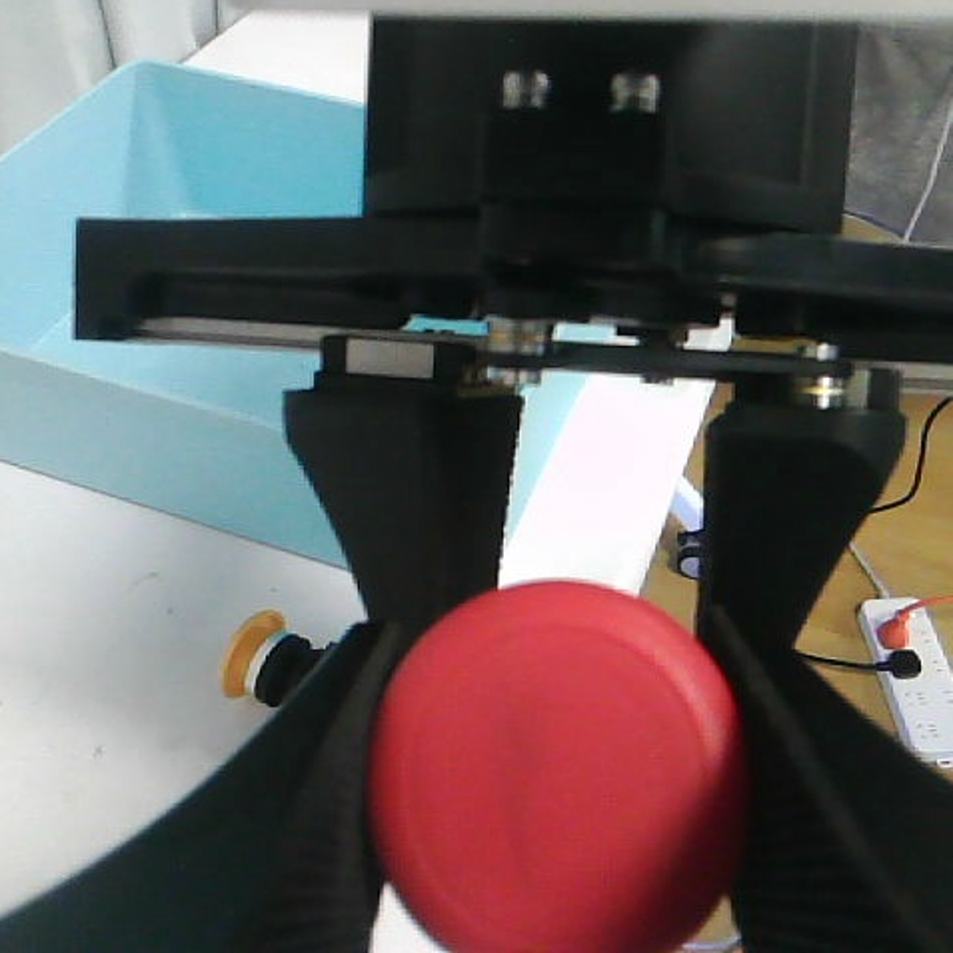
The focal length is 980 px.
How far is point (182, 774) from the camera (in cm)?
38.7
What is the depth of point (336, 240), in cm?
13.0
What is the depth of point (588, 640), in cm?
9.1
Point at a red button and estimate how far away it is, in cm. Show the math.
Position in the image: (558, 772)
Endpoints: (370, 767), (744, 767)
Size in pixels = 744 - 370 = 374 px
True size: about 3.5 cm
Depth = focal length * true size / size in pixels = 980 * 3.5 / 374 = 9.2 cm
